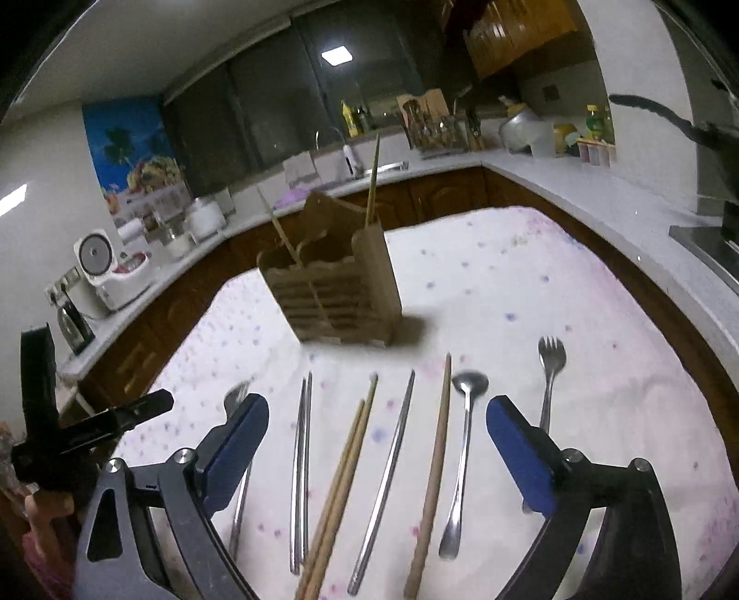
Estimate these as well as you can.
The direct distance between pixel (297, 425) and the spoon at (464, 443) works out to 17 cm.
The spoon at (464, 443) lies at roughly 21 cm from the camera.
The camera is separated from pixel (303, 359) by 36 cm.
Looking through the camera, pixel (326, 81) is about 142 cm away.
